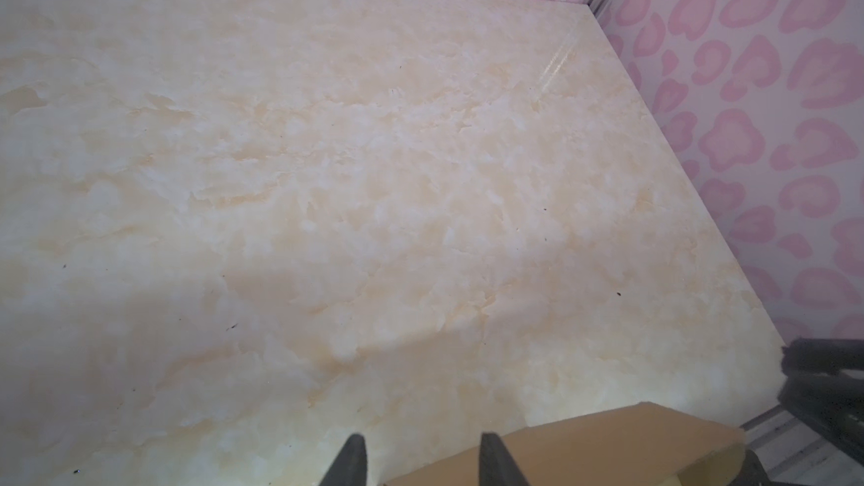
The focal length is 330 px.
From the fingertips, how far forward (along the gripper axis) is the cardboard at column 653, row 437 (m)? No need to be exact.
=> 0.05 m
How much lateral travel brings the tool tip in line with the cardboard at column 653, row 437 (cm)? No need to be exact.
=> Right 12 cm
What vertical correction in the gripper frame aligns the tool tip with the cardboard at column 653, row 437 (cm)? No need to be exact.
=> Down 6 cm
